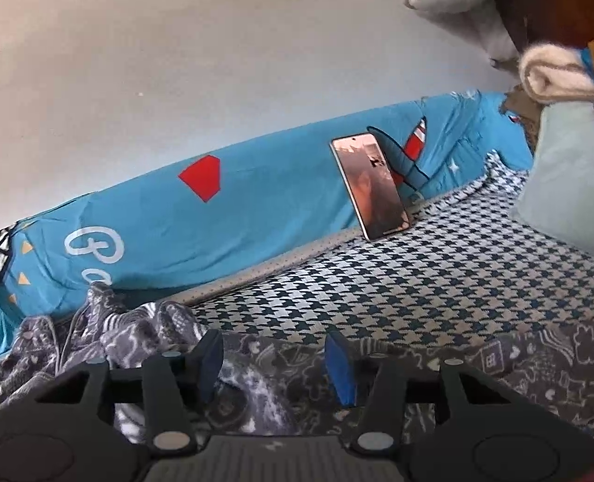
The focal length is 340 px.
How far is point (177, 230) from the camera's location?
1.382 ft

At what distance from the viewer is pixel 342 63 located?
51.6 cm

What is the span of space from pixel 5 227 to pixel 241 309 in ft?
1.306

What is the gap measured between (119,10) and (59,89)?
14.6 centimetres

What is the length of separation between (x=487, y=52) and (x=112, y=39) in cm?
72.9

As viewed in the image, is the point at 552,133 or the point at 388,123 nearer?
the point at 552,133

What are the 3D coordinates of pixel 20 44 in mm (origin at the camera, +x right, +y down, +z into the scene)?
(-397, -300, 327)

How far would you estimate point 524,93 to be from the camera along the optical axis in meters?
0.423

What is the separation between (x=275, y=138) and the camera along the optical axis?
18.38 inches

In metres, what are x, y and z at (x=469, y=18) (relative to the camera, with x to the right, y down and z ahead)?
(0.379, -0.477, 0.565)

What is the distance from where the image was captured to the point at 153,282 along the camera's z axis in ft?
1.357

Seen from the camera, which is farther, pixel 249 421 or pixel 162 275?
pixel 162 275

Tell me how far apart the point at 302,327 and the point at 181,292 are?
0.171 metres

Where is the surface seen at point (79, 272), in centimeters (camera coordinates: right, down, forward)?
(-27.7, 3.8, 38.4)

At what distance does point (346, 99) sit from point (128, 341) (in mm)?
473

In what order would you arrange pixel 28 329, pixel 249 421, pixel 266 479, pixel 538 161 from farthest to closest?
pixel 538 161 → pixel 28 329 → pixel 249 421 → pixel 266 479

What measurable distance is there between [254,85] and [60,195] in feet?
1.094

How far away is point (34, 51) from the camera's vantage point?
0.342 metres

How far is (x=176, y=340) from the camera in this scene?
11.93 inches

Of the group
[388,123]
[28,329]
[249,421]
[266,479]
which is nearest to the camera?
[266,479]

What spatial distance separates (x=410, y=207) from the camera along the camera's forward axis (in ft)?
1.651

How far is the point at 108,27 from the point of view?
0.379 m

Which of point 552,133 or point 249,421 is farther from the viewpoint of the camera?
point 552,133
